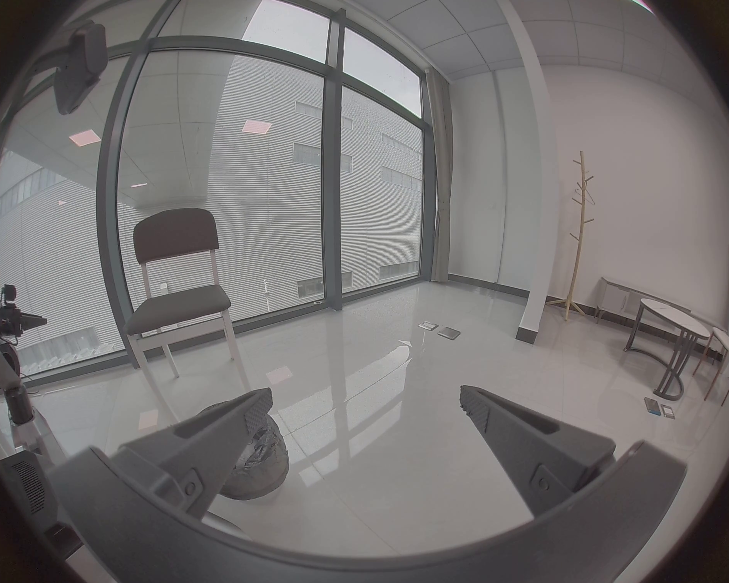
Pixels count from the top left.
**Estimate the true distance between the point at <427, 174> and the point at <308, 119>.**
160.8 centimetres

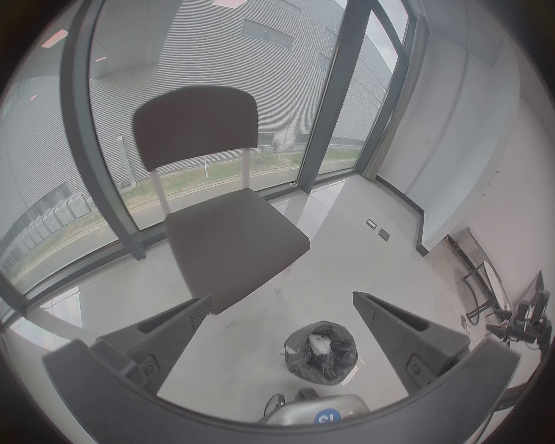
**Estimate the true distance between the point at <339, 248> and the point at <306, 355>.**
82.2 centimetres

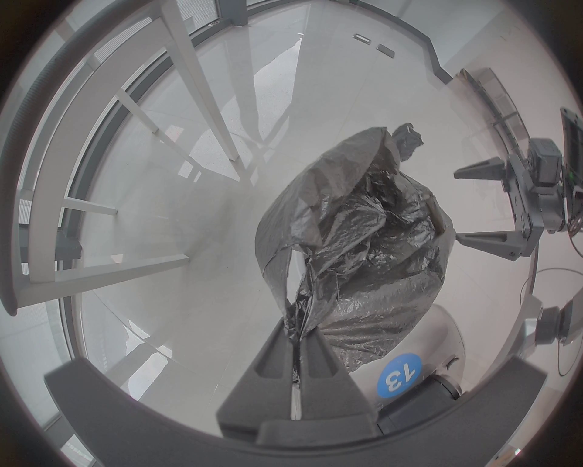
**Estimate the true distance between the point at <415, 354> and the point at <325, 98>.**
75.8 centimetres

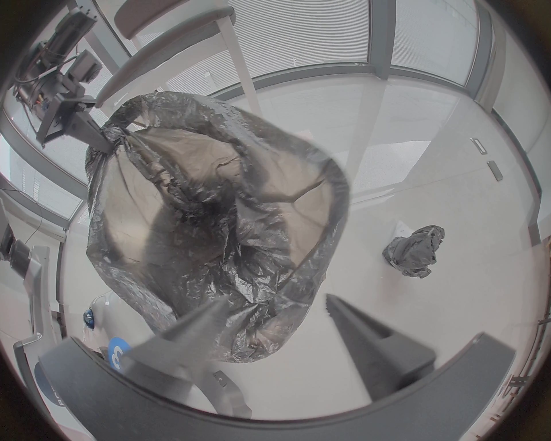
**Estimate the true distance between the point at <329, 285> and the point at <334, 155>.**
40.5 centimetres

